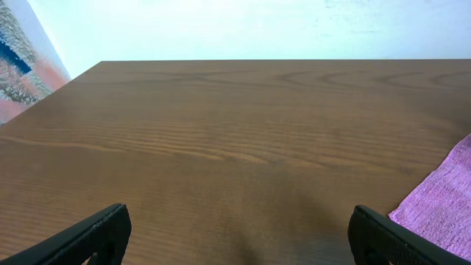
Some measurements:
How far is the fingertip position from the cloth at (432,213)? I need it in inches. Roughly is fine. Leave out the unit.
10
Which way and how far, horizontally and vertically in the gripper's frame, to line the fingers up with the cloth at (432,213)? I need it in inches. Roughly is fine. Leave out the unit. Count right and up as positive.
8, -4
